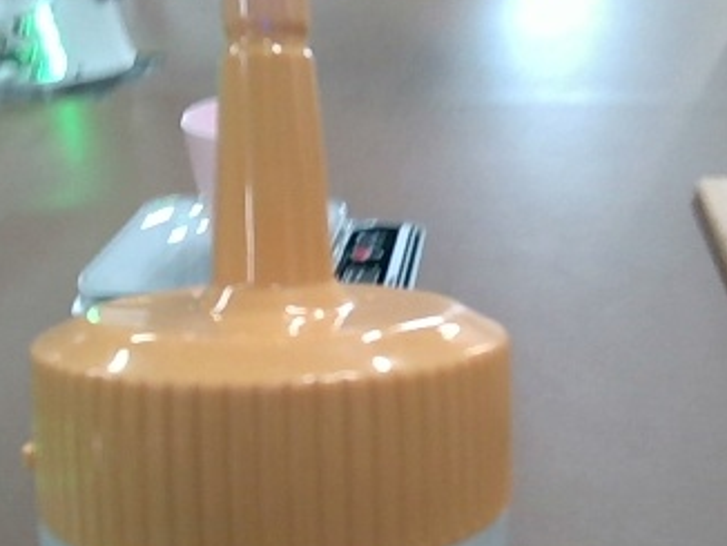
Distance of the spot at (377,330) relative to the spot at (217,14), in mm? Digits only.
1394
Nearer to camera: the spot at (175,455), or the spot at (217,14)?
spot at (175,455)
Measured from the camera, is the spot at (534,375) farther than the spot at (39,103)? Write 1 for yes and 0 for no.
0
